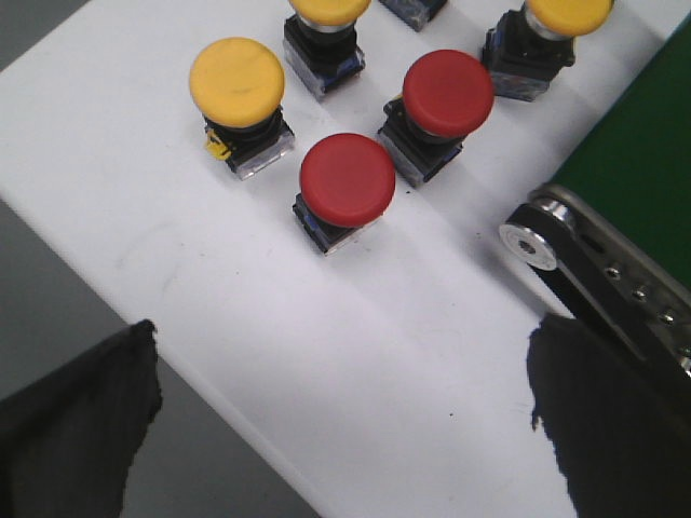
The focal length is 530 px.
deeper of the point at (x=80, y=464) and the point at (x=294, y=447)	The point at (x=294, y=447).
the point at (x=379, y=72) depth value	0.298 m.
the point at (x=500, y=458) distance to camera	0.262 m.
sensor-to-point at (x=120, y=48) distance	0.289 m.
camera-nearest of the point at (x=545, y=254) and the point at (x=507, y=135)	The point at (x=545, y=254).
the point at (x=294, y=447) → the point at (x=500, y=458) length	0.101 m.
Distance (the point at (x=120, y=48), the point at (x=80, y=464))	0.267 m.
